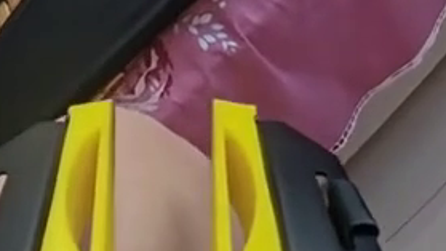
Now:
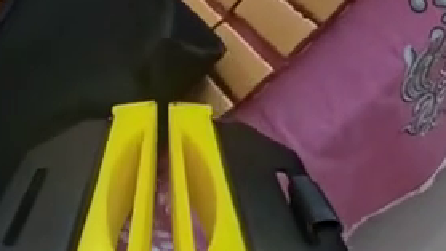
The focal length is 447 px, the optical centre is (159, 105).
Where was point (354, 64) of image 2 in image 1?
out of view
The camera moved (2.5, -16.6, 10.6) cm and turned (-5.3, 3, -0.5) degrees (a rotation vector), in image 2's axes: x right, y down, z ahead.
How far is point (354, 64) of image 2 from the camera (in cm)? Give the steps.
Match in image 1: out of view, so can't triangulate
Depth ≈ 21.1 cm
